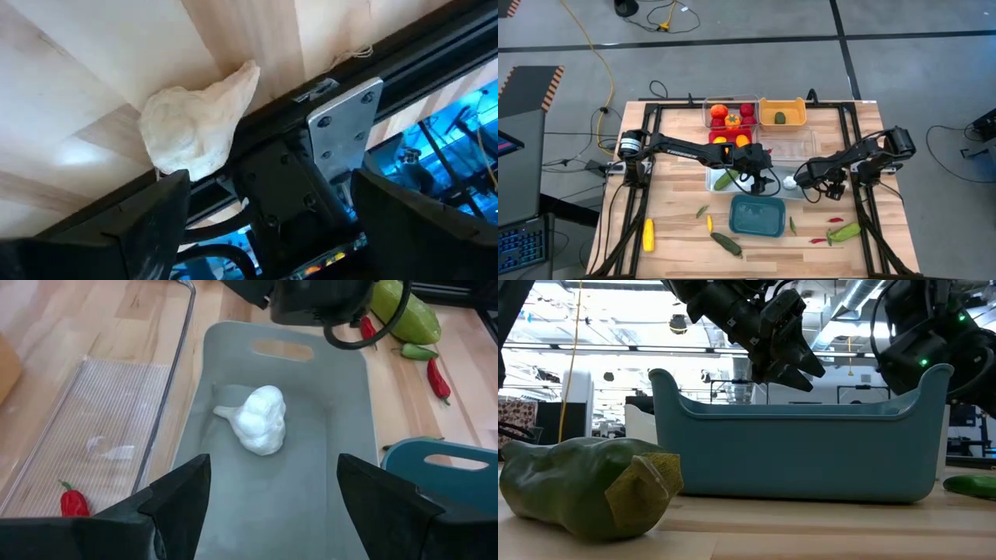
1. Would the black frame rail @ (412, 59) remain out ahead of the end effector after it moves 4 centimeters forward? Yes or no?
Yes.
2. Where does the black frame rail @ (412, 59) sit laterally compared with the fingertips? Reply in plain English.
I'd say 8.8 centimeters to the right.
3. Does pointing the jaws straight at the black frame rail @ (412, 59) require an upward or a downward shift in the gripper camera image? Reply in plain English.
Go up.
